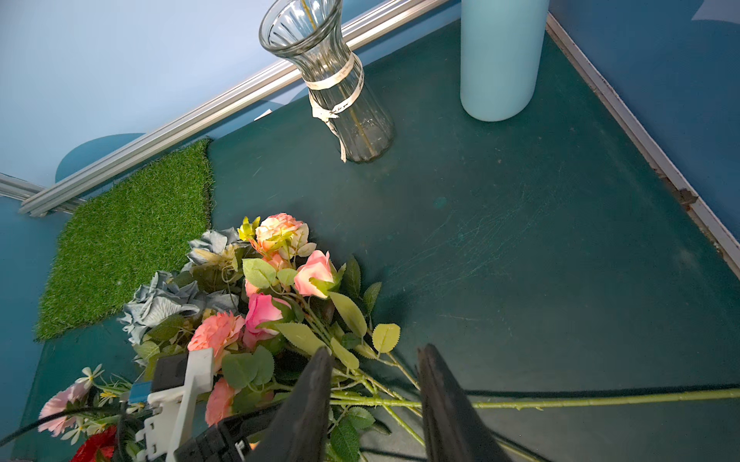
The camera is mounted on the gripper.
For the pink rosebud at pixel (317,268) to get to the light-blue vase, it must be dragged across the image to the right.
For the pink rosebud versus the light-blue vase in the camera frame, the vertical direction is down.
